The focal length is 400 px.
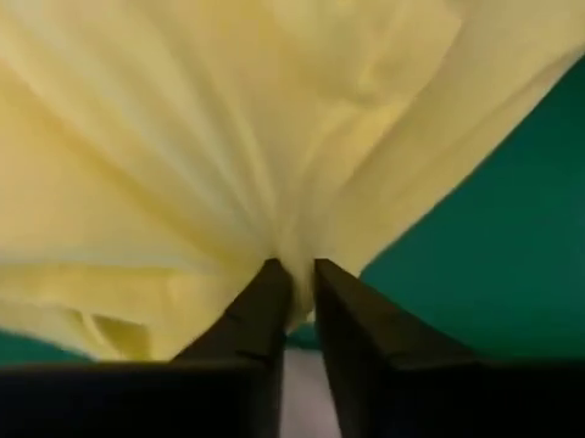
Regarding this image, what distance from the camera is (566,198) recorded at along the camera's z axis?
16.0 centimetres

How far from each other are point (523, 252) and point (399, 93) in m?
0.081

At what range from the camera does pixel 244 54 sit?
124 millimetres

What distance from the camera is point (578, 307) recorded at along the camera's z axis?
0.169 metres

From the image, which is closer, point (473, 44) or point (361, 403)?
point (361, 403)

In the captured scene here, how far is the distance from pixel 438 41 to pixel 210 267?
10.6cm

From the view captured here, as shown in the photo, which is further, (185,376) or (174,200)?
(174,200)

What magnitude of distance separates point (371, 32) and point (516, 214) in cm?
8.8

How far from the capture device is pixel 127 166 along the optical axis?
0.124 metres

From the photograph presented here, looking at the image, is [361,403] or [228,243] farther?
[228,243]

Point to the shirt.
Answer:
[277, 248]

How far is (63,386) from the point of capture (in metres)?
0.033

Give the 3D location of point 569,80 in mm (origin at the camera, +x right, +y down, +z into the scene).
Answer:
(100, -50, 151)

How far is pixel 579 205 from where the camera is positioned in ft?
0.530

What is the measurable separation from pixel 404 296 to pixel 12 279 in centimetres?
13.8

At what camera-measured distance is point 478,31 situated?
13.4cm

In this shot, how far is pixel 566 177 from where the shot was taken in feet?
0.519

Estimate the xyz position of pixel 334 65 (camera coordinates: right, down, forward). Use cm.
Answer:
(1.3, -5.0, 12.9)
